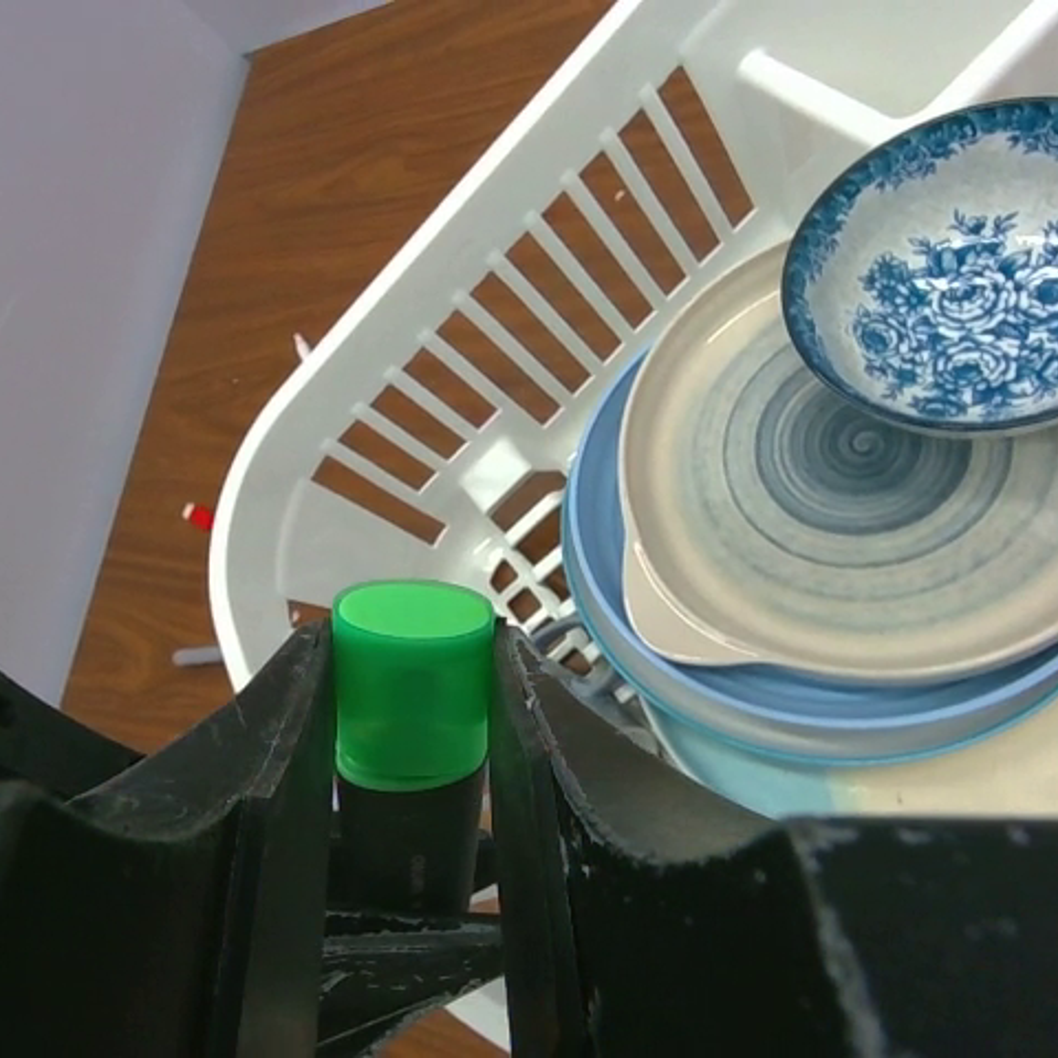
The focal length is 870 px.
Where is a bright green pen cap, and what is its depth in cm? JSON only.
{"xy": [415, 673], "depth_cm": 13.4}
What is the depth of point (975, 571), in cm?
29.5
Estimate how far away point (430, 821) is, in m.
0.156
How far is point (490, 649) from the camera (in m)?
0.139
